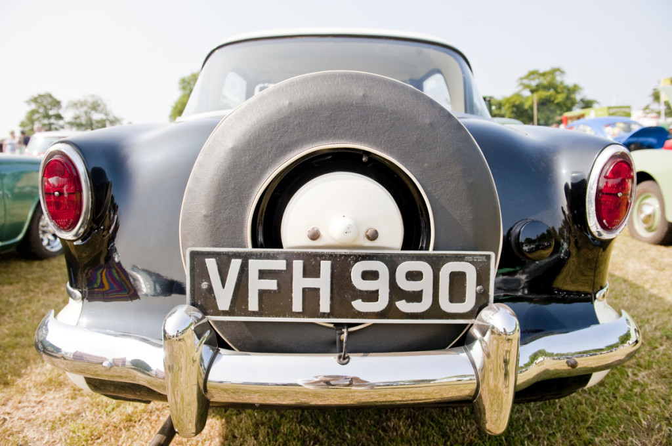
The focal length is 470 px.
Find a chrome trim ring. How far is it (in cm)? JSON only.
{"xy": [85, 190], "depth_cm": 101.0}
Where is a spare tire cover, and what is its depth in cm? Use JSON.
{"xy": [338, 124], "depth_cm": 87.9}
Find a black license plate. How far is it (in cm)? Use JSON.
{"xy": [340, 286], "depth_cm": 88.1}
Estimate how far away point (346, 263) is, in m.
0.88
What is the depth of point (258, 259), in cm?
87.5
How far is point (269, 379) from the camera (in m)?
0.85
